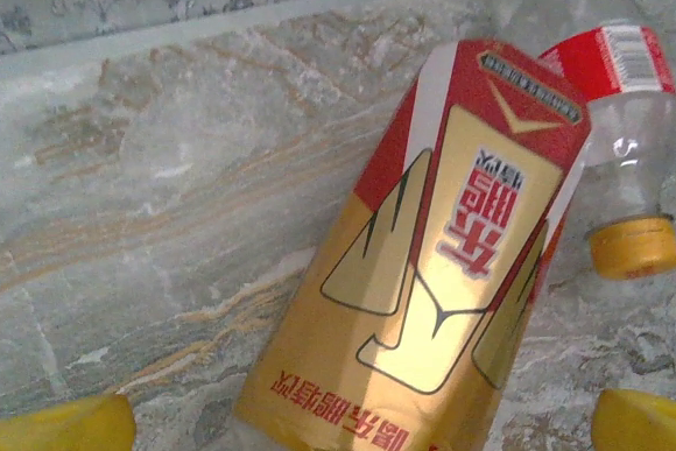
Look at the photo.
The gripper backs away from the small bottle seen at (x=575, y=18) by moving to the left.
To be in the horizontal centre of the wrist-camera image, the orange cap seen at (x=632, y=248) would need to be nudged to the left.
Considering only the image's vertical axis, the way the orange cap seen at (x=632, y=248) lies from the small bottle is down.
